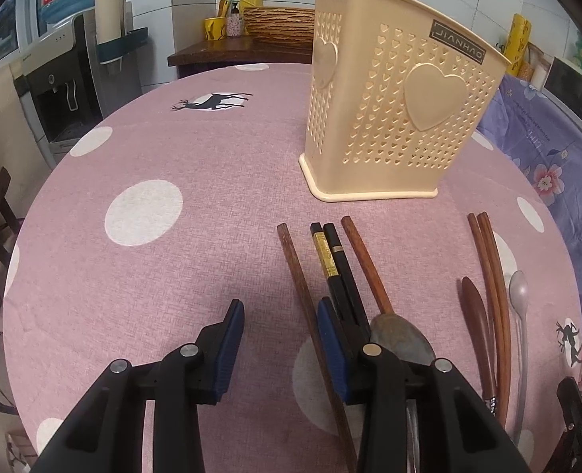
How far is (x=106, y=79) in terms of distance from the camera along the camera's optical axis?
469mm

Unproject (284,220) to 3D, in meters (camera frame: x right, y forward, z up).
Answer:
(-0.005, 0.174, 0.012)

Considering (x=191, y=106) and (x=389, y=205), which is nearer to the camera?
(x=389, y=205)

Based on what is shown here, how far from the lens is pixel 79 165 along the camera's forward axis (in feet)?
0.654

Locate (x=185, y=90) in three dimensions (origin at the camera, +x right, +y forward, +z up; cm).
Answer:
(-16.9, 31.9, 23.9)

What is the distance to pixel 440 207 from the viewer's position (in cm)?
20.5

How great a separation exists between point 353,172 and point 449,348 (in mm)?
142

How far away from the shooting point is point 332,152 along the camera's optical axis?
0.512 ft

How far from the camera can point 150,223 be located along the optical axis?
162 mm

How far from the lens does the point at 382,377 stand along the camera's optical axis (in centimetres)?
6.2

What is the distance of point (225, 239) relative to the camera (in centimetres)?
16.0

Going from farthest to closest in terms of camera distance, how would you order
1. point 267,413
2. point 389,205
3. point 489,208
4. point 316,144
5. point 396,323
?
point 489,208, point 389,205, point 316,144, point 396,323, point 267,413

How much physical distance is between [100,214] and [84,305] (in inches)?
3.27

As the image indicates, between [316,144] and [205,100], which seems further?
[205,100]

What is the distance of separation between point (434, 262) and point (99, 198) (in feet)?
0.960

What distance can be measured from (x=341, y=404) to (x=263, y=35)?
86.2cm

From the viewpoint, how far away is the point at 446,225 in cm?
19.2
